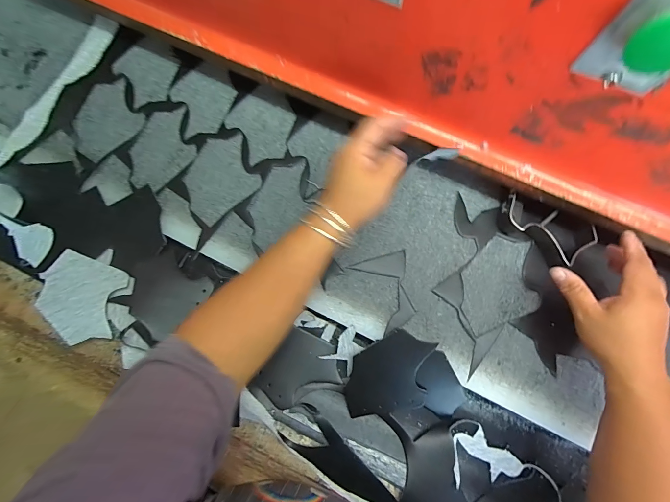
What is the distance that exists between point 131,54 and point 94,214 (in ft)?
0.86

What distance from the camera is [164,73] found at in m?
0.47

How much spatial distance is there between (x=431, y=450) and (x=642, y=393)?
0.751ft

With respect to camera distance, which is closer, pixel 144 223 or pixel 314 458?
pixel 314 458

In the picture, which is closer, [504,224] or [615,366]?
[615,366]

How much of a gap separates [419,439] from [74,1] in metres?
0.82

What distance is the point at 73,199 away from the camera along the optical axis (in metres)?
0.43

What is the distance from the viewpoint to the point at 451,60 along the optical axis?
29.4 cm

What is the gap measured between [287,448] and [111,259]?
0.36 metres

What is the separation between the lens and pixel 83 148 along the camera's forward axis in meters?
0.45

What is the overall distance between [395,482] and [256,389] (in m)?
0.20

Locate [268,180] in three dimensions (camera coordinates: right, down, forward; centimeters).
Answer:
(-9.8, -10.3, 44.4)

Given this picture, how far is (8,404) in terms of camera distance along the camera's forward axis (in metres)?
1.19

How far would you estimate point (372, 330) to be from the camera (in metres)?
0.40

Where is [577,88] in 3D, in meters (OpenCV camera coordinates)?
(0.211, -0.142, 0.264)

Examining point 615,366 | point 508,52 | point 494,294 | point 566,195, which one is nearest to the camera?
point 508,52

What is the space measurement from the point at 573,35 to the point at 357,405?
43.3 cm

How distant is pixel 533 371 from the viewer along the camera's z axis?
389 millimetres

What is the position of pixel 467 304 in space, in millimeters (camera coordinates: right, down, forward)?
(176, 71, 404)

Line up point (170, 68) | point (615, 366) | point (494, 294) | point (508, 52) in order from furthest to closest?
point (170, 68)
point (494, 294)
point (615, 366)
point (508, 52)

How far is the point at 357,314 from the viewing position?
40.1 cm

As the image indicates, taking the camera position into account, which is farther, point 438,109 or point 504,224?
point 504,224

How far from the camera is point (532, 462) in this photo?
15.34 inches
